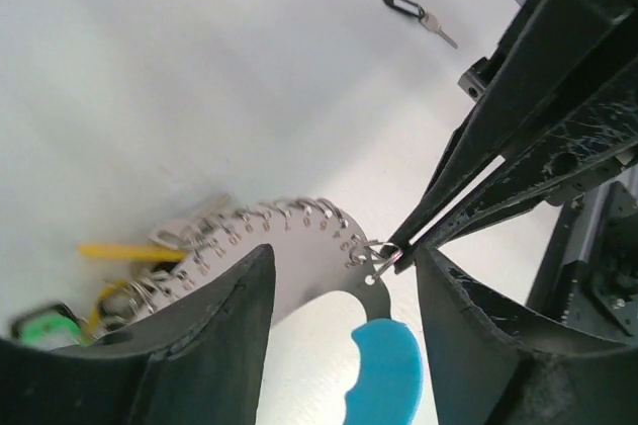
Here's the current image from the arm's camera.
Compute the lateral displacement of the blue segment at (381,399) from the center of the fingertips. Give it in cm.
Looks like 1.4 centimeters right.
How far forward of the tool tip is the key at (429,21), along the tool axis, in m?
Looks like 0.368 meters.
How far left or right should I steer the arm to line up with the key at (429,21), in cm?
8.8 centimeters right, more or less.
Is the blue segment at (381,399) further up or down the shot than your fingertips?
In the shot, the blue segment at (381,399) appears further down.
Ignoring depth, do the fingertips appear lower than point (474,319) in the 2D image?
No.
